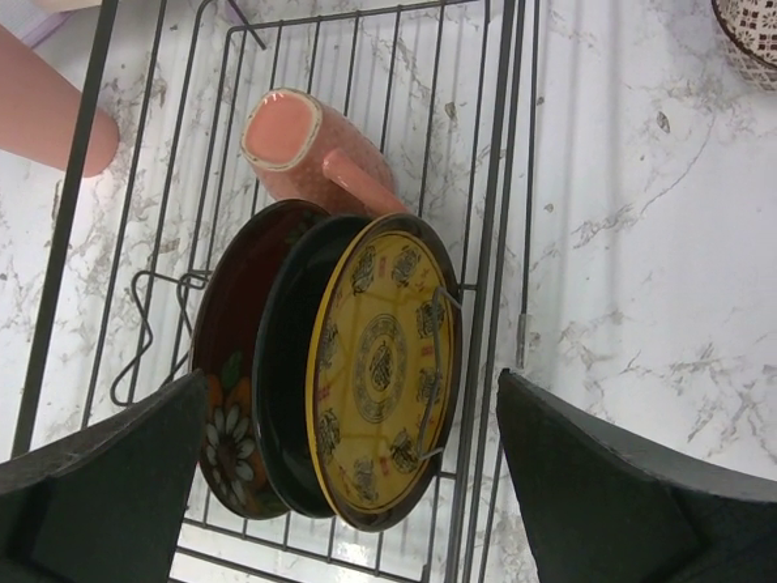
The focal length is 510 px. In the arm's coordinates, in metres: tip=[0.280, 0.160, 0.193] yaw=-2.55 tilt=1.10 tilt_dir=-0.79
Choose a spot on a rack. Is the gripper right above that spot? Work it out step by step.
Rack: at (406, 71)
Where the gripper would land: (448, 402)
Gap right in the image ~ -0.021 m
Gap up in the image ~ 0.232 m
Image right, in the arm's axes = (cos(yaw), sin(yaw)) = (cos(-2.55), sin(-2.55)) = (-0.830, -0.558)
Image up, in the arm's axes = (-sin(yaw), cos(yaw)) = (0.558, -0.830)
Move = gap right * image right + gap up * image up = -0.021 * (-0.830, -0.558) + 0.232 * (0.558, -0.830) = (0.147, -0.181) m
New position = tip + move = (0.280, 0.160) + (0.147, -0.181) = (0.427, -0.021) m
Distance to move = sqrt(0.147**2 + (-0.181)**2) = 0.233 m
Lined up (within 0.02 m)? 0.233 >= 0.02, so no
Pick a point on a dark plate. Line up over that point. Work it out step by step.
Dark plate: at (282, 347)
Where the gripper would land: (448, 402)
Gap right in the image ~ -0.043 m
Gap up in the image ~ 0.020 m
Image right, in the arm's axes = (cos(yaw), sin(yaw)) = (cos(-2.55), sin(-2.55)) = (-0.830, -0.558)
Image up, in the arm's axes = (-sin(yaw), cos(yaw)) = (0.558, -0.830)
Move = gap right * image right + gap up * image up = -0.043 * (-0.830, -0.558) + 0.020 * (0.558, -0.830) = (0.047, 0.007) m
New position = tip + move = (0.280, 0.160) + (0.047, 0.007) = (0.327, 0.167) m
Distance to move = sqrt(0.047**2 + 0.007**2) = 0.048 m
Lined up before the move (within 0.02 m)? 0.048 >= 0.02, so no
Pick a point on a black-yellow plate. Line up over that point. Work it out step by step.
Black-yellow plate: at (372, 366)
Where the gripper would land: (448, 402)
Gap right in the image ~ -0.025 m
Gap up in the image ~ 0.016 m
Image right, in the arm's axes = (cos(yaw), sin(yaw)) = (cos(-2.55), sin(-2.55)) = (-0.830, -0.558)
Image up, in the arm's axes = (-sin(yaw), cos(yaw)) = (0.558, -0.830)
Move = gap right * image right + gap up * image up = -0.025 * (-0.830, -0.558) + 0.016 * (0.558, -0.830) = (0.030, 0.001) m
New position = tip + move = (0.280, 0.160) + (0.030, 0.001) = (0.310, 0.161) m
Distance to move = sqrt(0.030**2 + 0.001**2) = 0.030 m
Lined up before the move (within 0.02 m)? 0.030 >= 0.02, so no
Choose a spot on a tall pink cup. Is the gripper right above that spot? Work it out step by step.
Tall pink cup: at (7, 98)
Where the gripper would land: (448, 402)
Gap right in the image ~ -0.272 m
Gap up in the image ~ 0.205 m
Image right, in the arm's axes = (cos(yaw), sin(yaw)) = (cos(-2.55), sin(-2.55)) = (-0.830, -0.558)
Image up, in the arm's axes = (-sin(yaw), cos(yaw)) = (0.558, -0.830)
Move = gap right * image right + gap up * image up = -0.272 * (-0.830, -0.558) + 0.205 * (0.558, -0.830) = (0.340, -0.018) m
New position = tip + move = (0.280, 0.160) + (0.340, -0.018) = (0.620, 0.142) m
Distance to move = sqrt(0.340**2 + (-0.018)**2) = 0.340 m
Lined up (within 0.02 m)? 0.340 >= 0.02, so no
